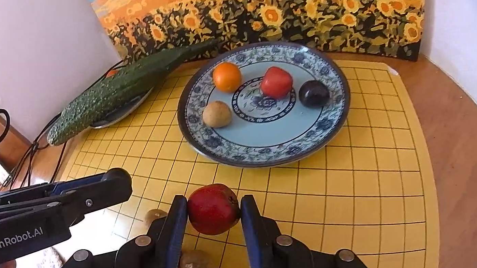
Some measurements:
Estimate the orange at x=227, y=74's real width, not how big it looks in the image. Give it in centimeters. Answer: 3.1
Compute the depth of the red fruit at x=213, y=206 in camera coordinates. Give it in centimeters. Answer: 11.0
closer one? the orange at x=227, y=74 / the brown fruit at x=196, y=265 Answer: brown fruit
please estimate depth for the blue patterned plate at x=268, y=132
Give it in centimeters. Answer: 18.3
